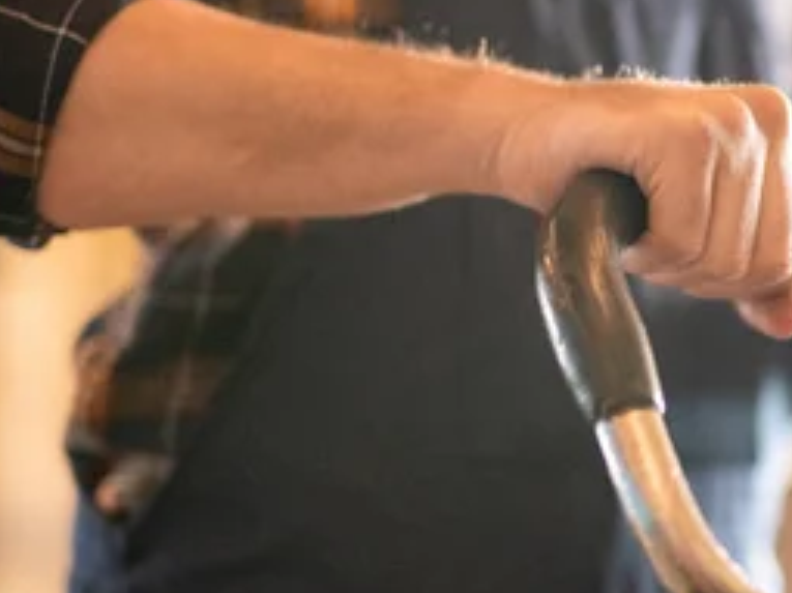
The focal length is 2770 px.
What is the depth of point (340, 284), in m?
1.261
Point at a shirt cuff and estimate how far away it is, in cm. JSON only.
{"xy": [1, 79], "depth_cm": 110.1}
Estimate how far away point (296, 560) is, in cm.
121.8
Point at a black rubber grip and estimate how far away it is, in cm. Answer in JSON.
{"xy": [597, 296], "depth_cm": 98.1}
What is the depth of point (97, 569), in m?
1.266
